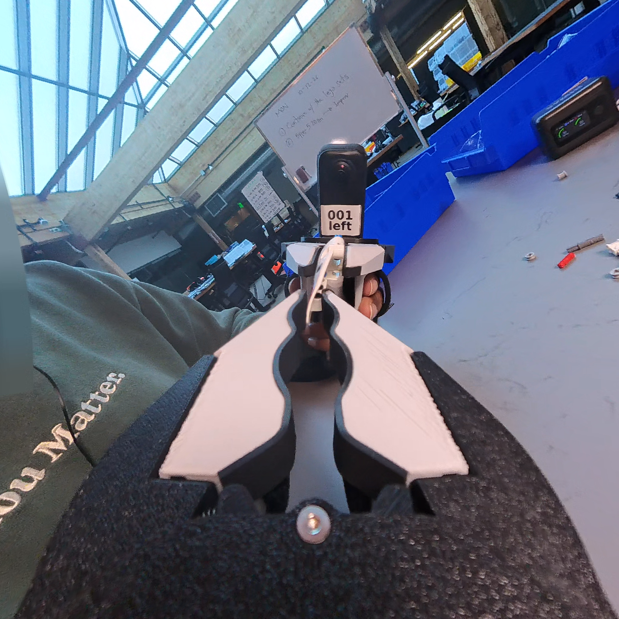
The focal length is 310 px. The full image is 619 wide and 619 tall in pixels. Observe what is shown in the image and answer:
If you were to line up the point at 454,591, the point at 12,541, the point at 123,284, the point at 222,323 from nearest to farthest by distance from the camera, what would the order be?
the point at 454,591, the point at 12,541, the point at 123,284, the point at 222,323

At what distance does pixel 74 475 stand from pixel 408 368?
22.8 cm

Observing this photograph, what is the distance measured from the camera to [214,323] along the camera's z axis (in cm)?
47.5

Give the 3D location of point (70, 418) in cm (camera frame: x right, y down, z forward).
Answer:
(-16.6, 7.7, 21.7)

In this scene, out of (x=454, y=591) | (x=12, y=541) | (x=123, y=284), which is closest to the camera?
(x=454, y=591)

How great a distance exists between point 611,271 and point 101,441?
37.6cm

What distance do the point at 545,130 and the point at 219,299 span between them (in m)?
3.531

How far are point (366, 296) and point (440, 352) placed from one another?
0.311 ft

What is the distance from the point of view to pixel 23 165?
500.2cm

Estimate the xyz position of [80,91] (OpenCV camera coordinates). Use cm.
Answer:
(-363.6, -343.4, 523.6)

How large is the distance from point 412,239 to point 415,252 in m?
0.040

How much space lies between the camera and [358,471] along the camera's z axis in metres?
0.070

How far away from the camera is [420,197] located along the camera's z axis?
529 millimetres

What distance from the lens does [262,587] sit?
0.140 feet

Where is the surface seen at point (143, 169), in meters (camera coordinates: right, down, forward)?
(-2.577, -2.158, 5.050)

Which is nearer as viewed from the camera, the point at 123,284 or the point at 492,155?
the point at 123,284

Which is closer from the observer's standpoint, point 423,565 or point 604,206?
point 423,565

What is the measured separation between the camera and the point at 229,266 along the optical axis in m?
3.880

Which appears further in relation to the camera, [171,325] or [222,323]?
[222,323]

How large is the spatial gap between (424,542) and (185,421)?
55 millimetres

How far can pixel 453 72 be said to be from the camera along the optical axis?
115.89 inches

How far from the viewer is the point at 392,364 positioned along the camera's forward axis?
91 mm

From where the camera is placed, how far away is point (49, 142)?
5.176m
